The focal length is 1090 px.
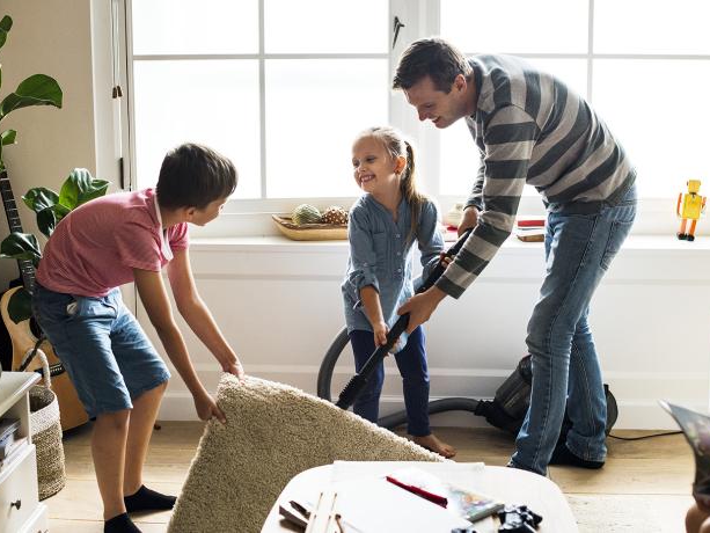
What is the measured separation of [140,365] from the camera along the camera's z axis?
2.84m

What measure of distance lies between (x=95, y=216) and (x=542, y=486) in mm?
1247

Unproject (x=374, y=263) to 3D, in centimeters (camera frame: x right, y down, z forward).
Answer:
(6, -1, 314)

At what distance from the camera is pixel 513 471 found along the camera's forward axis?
233cm

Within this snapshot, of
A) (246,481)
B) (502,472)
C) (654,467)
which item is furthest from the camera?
(654,467)

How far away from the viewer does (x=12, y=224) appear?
3402 millimetres

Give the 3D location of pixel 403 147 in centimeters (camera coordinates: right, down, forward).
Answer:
(14, -34, 313)

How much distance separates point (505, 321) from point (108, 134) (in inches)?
58.4

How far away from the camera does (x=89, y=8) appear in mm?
3579

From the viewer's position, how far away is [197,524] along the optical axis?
8.92ft

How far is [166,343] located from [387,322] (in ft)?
2.48

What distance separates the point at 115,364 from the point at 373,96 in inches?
60.2

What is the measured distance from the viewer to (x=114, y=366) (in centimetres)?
269

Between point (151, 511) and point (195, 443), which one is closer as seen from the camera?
point (151, 511)

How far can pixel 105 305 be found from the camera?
2740 millimetres

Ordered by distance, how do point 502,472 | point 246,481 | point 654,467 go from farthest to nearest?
point 654,467, point 246,481, point 502,472

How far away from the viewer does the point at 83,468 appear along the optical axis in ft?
11.0

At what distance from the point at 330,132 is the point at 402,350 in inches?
36.7

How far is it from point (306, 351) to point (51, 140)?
1114 mm

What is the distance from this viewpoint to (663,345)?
3676mm

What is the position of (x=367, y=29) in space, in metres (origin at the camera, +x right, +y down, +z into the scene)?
(0.04, -0.81, 3.74)

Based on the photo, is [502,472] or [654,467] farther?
[654,467]
